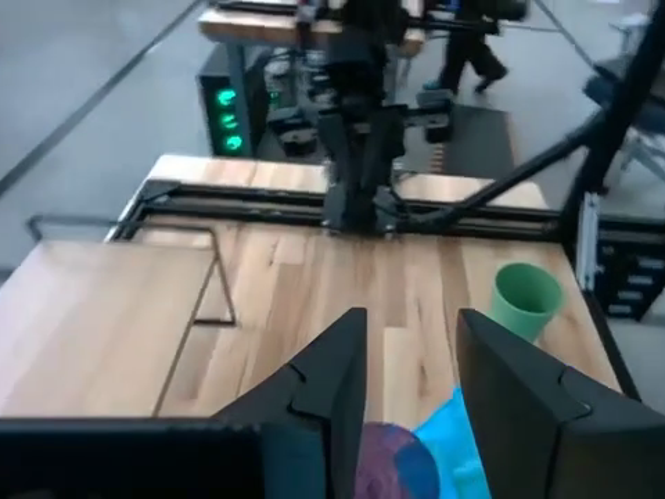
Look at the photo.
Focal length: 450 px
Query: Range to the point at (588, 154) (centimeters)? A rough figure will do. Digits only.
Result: 65
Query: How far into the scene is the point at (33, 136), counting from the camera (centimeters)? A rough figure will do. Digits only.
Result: 273
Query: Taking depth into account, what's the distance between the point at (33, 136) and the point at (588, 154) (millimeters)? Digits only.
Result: 2986
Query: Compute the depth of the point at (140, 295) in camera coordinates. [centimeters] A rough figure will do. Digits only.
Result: 48
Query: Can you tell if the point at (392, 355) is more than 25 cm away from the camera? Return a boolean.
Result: true
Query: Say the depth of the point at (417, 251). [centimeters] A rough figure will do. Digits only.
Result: 75
